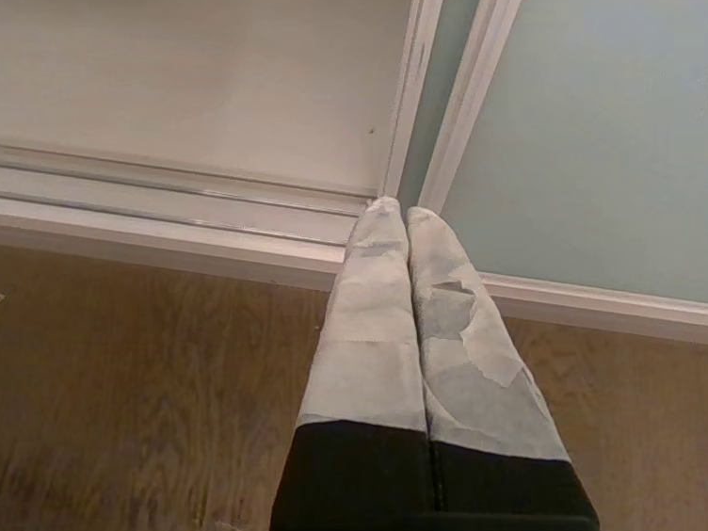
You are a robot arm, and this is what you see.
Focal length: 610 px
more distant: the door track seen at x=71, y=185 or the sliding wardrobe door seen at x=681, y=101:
the door track
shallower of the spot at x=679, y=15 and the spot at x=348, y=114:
the spot at x=679, y=15
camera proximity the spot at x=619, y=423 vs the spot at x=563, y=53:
the spot at x=563, y=53
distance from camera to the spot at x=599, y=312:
76 cm
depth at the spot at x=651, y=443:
71 cm
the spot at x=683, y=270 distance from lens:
69 cm
